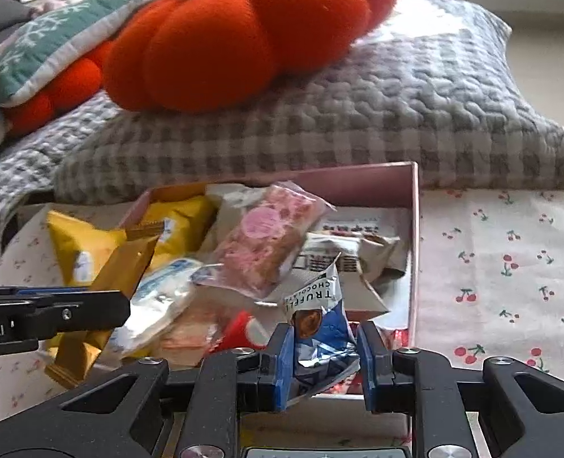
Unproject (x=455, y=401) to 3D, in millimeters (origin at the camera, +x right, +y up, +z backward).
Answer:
(32, -33, -70)

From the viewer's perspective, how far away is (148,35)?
0.411 m

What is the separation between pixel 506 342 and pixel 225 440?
21.3 cm

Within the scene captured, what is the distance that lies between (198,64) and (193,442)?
0.369m

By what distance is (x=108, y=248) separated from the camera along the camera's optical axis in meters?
0.299

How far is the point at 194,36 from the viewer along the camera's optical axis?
0.365 meters

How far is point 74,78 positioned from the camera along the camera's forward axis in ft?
2.342

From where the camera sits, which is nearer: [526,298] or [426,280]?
[526,298]

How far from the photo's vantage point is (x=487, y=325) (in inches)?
9.14

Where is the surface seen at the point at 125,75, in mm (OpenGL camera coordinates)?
(-178, 170, -430)

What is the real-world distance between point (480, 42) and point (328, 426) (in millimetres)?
500

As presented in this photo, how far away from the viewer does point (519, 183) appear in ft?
1.058

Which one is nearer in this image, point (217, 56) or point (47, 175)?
point (217, 56)

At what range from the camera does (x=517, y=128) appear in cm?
31.4

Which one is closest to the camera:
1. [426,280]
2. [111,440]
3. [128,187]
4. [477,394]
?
[111,440]

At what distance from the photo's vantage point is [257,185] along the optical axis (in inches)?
14.14

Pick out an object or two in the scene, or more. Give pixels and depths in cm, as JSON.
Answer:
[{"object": "pink packet", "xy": [265, 242], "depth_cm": 28.2}]

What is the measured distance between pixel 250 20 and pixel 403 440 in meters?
0.357
